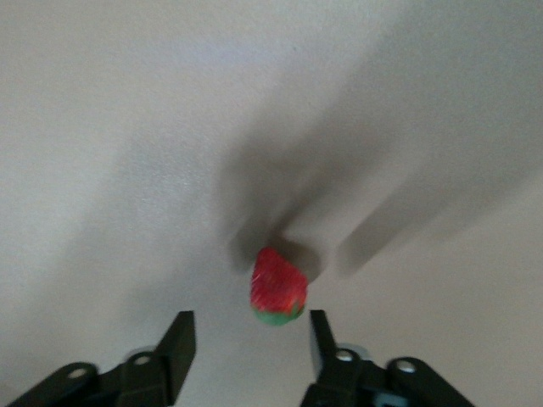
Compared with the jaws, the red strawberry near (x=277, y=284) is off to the right.
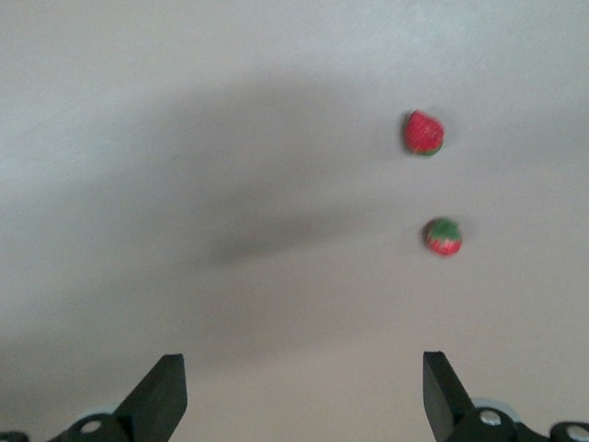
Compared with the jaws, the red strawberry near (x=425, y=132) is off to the right.
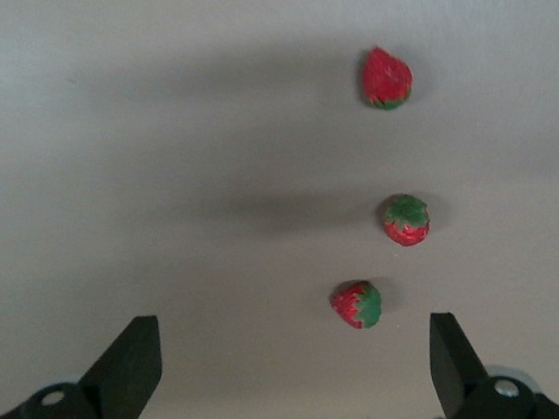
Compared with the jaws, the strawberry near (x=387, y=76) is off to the right.
